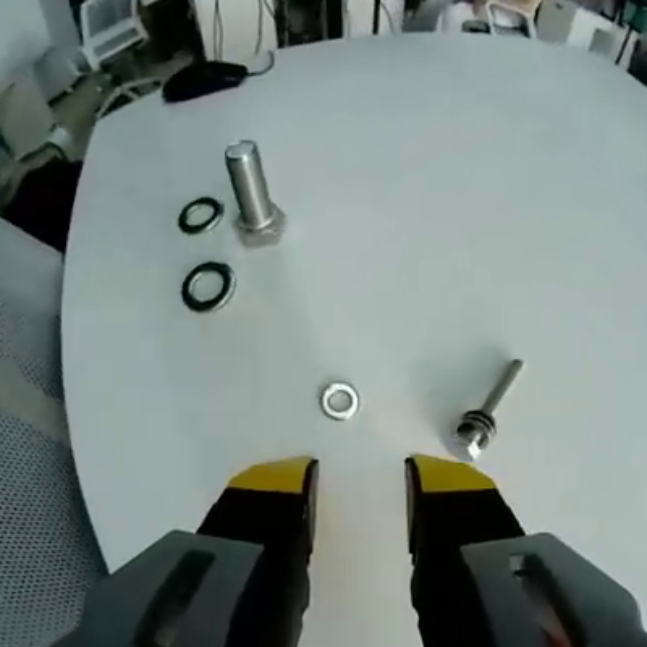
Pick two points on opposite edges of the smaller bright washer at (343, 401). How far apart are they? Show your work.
Real size: about 2.0 cm
Edges: (319, 401), (359, 401)
Size in pixels = 359 - 319 = 40 px
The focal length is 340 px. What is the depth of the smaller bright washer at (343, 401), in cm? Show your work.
Distance = focal length * real size / size in pixels = 340 * 2.0 / 40 = 17.0 cm
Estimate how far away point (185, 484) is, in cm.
14.2
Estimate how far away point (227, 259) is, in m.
0.208
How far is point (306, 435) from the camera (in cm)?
15.7
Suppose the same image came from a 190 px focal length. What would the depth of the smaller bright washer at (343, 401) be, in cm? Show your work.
Distance = focal length * real size / size in pixels = 190 * 2.0 / 40 = 9.5 cm
